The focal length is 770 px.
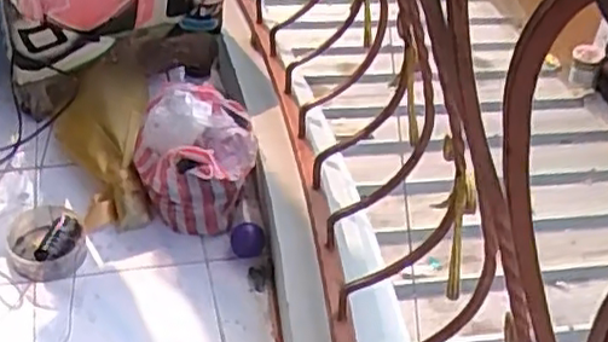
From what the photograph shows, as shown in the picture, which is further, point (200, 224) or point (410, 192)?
point (410, 192)

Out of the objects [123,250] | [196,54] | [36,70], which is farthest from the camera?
[196,54]

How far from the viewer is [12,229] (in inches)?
52.47

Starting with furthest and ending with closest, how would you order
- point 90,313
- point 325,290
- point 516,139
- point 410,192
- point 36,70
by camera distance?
point 410,192, point 36,70, point 90,313, point 325,290, point 516,139

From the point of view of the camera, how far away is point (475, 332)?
2.614 m

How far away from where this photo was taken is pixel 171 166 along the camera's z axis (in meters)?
1.305

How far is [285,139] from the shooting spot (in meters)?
1.384

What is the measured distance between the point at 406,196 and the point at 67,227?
69.28 inches

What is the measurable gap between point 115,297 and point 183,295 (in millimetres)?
117

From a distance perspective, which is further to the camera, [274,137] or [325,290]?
[274,137]

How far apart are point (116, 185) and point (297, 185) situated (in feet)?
1.135

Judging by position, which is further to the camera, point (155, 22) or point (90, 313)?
point (155, 22)

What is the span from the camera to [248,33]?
1.681m

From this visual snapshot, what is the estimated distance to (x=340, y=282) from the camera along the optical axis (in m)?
1.077

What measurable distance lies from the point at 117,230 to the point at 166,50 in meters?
0.434

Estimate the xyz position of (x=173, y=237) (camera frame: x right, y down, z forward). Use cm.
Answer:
(-23.5, 12.0, 137.3)

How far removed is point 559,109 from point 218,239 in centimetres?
92.9

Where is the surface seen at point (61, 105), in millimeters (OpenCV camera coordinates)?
(-503, -135, 1546)

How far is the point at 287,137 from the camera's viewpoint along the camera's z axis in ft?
4.537

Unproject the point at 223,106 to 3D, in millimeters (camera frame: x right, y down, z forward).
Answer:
(-148, -117, 1401)

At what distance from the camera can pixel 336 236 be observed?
44.52 inches

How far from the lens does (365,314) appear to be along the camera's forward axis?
1.056 meters

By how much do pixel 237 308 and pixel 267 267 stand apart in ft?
0.291
